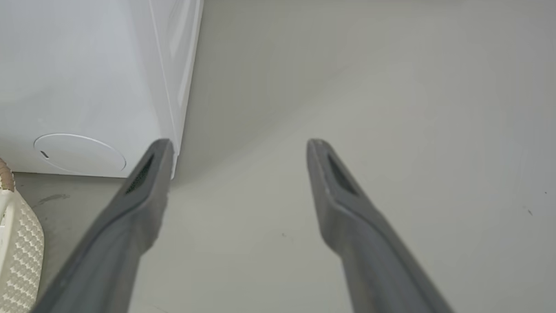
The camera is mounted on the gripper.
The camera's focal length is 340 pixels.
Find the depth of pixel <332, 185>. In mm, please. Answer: 95 mm
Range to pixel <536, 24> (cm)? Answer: 83.7 cm
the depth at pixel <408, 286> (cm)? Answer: 7.0 cm
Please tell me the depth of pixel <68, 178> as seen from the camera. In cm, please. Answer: 47.8 cm
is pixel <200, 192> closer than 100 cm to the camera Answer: Yes
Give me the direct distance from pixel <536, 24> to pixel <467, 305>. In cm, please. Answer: 71.9 cm
